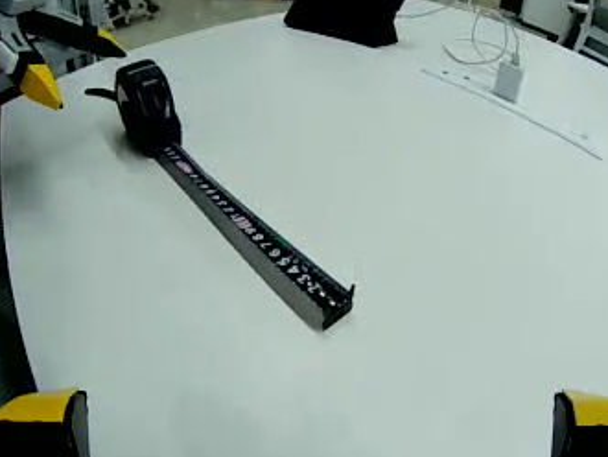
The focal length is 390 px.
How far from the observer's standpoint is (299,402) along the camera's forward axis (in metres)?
0.197

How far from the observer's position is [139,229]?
0.960ft

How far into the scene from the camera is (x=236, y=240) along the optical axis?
27.7 centimetres

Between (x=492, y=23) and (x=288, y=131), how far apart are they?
87.1cm

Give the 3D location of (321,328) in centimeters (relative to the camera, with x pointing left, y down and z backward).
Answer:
(-1.1, 6.1, -23.1)

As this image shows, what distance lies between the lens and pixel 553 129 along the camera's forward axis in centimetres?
42.7

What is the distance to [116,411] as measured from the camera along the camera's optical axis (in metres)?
0.186

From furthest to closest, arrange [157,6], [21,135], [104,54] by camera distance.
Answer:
[157,6] > [21,135] > [104,54]

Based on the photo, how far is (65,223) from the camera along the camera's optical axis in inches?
11.67

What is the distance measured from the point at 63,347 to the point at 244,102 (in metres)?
0.345

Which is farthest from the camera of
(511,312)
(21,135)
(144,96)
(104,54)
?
(21,135)

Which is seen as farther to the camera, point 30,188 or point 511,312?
point 30,188

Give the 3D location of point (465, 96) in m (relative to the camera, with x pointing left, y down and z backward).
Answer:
(-0.221, -0.179, -0.481)

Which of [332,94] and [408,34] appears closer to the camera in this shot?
[332,94]

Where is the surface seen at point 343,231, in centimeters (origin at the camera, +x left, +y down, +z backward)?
(-3.0, 0.2, -29.3)

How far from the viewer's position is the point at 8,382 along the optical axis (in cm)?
20.5

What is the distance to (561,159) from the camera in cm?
37.7

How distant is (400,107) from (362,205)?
19.7cm

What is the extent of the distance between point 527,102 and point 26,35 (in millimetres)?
652

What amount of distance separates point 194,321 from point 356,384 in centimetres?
10.6

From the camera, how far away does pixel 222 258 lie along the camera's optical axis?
0.890ft

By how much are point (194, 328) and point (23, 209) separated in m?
0.237
